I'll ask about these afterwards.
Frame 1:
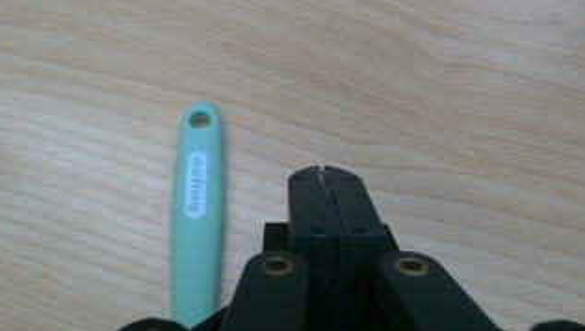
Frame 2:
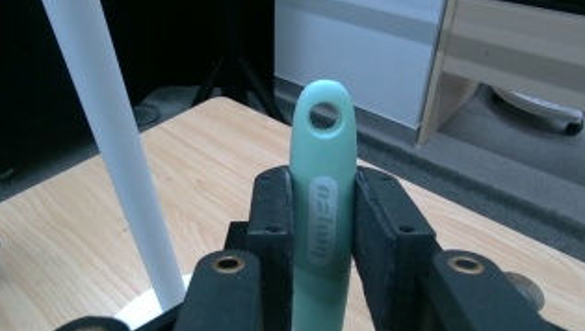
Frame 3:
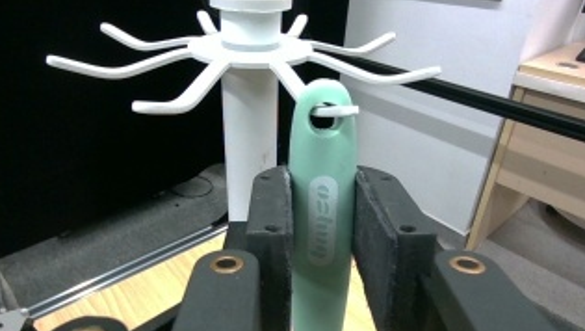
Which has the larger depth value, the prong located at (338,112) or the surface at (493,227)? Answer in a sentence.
In this photo, of the prong located at (338,112) and the surface at (493,227), the more distant one is the surface at (493,227).
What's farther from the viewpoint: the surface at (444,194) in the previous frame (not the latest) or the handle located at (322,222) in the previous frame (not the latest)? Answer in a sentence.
As for the surface at (444,194) in the previous frame (not the latest) and the handle located at (322,222) in the previous frame (not the latest), the farther away is the surface at (444,194) in the previous frame (not the latest).
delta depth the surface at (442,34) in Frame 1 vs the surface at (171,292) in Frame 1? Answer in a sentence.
The extra depth of the surface at (442,34) in Frame 1 over the surface at (171,292) in Frame 1 is 5.5 centimetres.
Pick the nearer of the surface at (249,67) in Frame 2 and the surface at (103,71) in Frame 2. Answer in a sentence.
Looking at the surface at (249,67) in Frame 2 and the surface at (103,71) in Frame 2, the camera sits closer to the surface at (103,71) in Frame 2.
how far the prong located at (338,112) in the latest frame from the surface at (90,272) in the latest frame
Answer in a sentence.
The surface at (90,272) in the latest frame lies at a distance from the prong located at (338,112) in the latest frame of about 163.0 centimetres.
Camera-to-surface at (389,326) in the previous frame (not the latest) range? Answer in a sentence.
The camera depth at the surface at (389,326) in the previous frame (not the latest) is 8.0 centimetres.
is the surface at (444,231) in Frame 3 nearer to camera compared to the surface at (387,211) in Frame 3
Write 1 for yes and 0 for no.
0
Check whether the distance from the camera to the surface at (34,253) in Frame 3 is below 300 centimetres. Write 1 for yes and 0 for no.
1
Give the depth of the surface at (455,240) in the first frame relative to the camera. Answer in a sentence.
From where the picture was taken, the surface at (455,240) in the first frame is about 14.5 centimetres away.
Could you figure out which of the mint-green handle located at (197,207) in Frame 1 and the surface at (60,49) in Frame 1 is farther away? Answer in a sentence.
Out of the mint-green handle located at (197,207) in Frame 1 and the surface at (60,49) in Frame 1, the one further from the camera is the surface at (60,49) in Frame 1.
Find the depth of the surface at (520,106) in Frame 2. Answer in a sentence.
The estimated depth of the surface at (520,106) in Frame 2 from the camera is 174.9 centimetres.
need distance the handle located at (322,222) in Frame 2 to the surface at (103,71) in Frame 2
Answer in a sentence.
A straight line from the handle located at (322,222) in Frame 2 to the surface at (103,71) in Frame 2 would be 11.2 centimetres long.
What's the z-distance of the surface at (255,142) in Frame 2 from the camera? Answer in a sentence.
The camera is separated from the surface at (255,142) in Frame 2 by 62.0 centimetres.
